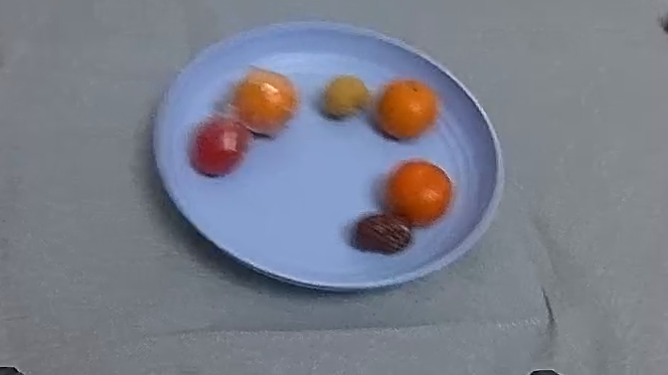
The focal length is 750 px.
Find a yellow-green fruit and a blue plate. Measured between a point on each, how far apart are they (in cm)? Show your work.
Yellow-green fruit: pixel (343, 99), depth ~ 46.5 cm
Blue plate: pixel (288, 211), depth ~ 42.4 cm
Difference in the image plane ~ 7.8 cm
Depth difference = 46.5 - 42.4 = 4.1 cm
Straight-line distance = sqrt(difference in the image plane**2 + depth difference**2) = sqrt(7.8**2 + 4.1**2) = 8.8 cm
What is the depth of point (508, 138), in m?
0.477
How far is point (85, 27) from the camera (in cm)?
51.7
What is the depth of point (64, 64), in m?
0.492
